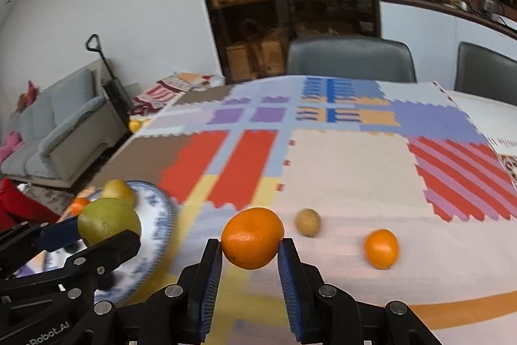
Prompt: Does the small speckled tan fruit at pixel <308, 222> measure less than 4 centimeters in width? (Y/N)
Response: Y

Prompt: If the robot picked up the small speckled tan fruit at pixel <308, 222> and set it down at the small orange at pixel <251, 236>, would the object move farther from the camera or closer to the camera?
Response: closer

